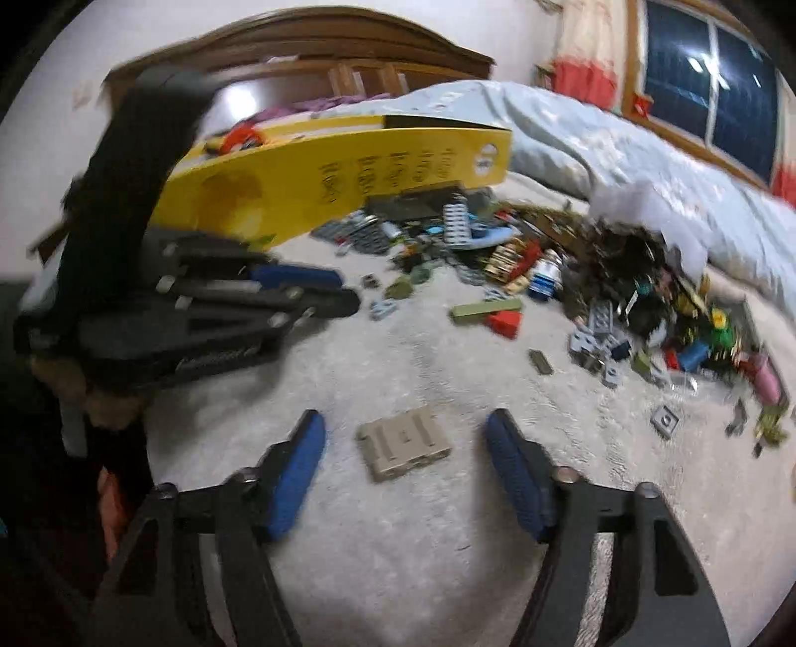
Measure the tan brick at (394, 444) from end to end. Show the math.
Real size ≈ 3.3 cm
Edges: (363, 457), (441, 426)
Size in the image = √((441 − 363)² + (457 − 426)²) = 84 px
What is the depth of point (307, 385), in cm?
13.7
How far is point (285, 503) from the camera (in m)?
0.07
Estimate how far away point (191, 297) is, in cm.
10.0
